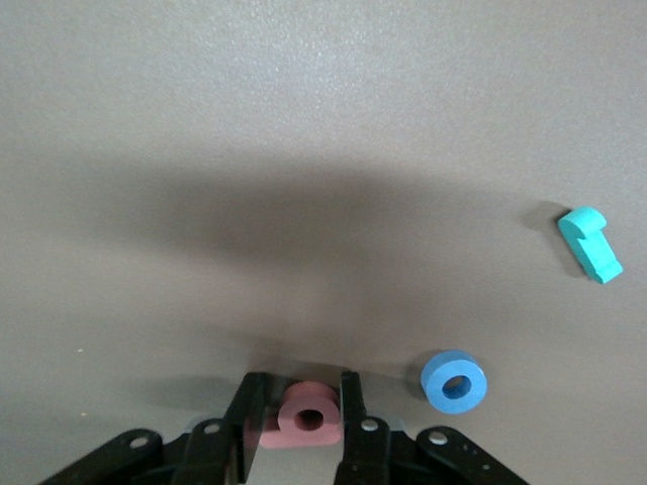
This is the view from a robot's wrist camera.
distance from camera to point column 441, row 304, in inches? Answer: 5.9in
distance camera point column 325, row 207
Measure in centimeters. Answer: 13.6cm
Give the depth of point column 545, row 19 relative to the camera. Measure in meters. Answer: 0.122m
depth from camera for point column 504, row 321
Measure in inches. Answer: 6.0in
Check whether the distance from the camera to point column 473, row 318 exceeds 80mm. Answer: yes
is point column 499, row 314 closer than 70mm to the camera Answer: no
